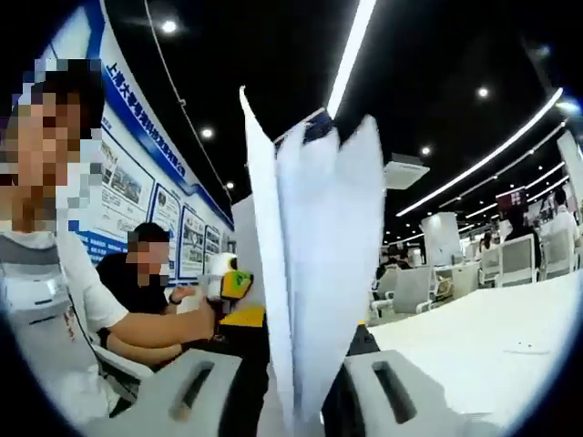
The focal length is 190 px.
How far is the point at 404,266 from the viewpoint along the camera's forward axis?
11.727 ft

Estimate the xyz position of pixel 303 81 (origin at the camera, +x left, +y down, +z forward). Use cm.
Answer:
(-14.0, -164.2, 182.0)

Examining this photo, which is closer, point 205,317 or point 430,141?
point 205,317

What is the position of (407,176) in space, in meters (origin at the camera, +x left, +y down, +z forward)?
(-2.082, -0.807, 2.936)

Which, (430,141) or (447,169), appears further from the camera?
(447,169)

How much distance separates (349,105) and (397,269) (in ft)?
8.275

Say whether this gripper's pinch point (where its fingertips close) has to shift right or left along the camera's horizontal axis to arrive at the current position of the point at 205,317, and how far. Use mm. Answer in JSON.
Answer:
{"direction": "left", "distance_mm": 159}

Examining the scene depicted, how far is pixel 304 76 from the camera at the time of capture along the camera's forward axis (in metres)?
1.740

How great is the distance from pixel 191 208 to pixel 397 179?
364.4 cm

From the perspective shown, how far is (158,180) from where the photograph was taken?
1.831 m

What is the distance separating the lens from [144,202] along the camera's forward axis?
153.4 cm

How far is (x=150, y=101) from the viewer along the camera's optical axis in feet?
4.544

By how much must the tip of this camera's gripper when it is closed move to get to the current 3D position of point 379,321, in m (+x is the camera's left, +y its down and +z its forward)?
(-0.857, 0.948, 1.444)

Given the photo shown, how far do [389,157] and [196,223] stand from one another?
342.1 centimetres

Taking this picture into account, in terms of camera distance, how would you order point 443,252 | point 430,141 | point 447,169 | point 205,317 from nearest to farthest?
point 205,317
point 430,141
point 447,169
point 443,252

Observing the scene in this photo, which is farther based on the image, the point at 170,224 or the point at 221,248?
the point at 221,248

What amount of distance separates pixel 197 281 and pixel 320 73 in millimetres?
3552

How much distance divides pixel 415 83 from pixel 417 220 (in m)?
4.846

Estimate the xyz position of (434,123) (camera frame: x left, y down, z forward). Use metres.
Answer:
(-2.327, -1.590, 2.164)

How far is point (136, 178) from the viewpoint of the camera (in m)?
1.374

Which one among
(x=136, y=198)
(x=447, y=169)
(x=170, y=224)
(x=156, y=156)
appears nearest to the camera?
(x=136, y=198)

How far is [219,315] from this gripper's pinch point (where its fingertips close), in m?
0.222

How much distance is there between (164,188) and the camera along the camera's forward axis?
6.459 feet

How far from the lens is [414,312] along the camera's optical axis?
1507 mm

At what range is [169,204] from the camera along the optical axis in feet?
6.965

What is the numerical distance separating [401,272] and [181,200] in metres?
3.053

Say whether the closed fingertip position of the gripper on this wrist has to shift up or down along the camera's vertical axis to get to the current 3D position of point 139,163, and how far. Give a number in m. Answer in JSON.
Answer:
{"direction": "up", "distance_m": 0.637}
